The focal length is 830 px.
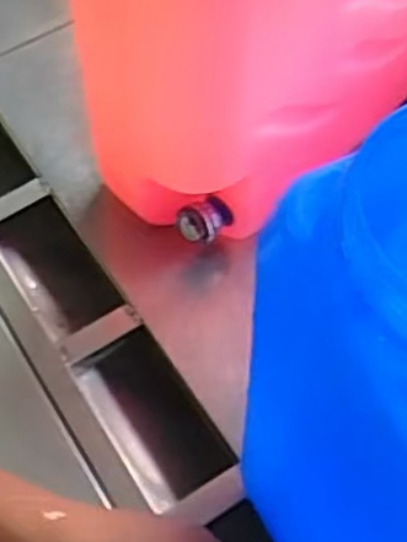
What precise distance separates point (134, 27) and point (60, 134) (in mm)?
302

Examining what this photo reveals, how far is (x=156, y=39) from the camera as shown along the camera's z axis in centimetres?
55.9

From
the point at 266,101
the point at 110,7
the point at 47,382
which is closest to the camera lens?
the point at 110,7

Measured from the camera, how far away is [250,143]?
0.65 m

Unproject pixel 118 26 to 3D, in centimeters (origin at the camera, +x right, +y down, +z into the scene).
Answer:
(-6.0, -17.3, 56.9)

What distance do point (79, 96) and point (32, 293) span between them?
22.4cm

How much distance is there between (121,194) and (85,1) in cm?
22.2

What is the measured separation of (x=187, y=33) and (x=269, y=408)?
25.3 cm

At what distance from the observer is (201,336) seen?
0.74 meters

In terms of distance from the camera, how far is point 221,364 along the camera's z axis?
722 mm

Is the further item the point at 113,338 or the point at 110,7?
the point at 113,338

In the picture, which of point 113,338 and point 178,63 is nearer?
point 178,63

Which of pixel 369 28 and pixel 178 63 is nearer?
pixel 178 63

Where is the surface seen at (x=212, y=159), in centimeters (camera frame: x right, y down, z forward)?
(0.7, -9.0, 66.0)

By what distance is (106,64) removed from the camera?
0.62 meters

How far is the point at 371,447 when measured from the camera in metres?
0.37

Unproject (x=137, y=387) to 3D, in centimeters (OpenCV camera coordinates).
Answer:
(-6.1, 10.4, 75.5)

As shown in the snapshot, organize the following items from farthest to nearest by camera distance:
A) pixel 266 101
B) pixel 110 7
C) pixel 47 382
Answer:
1. pixel 47 382
2. pixel 266 101
3. pixel 110 7

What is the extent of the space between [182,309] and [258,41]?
281 mm

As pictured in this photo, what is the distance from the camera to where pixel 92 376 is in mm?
746

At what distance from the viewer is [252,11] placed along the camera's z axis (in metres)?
0.53

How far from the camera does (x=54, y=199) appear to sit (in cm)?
79.6

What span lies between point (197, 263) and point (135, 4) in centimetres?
30.6
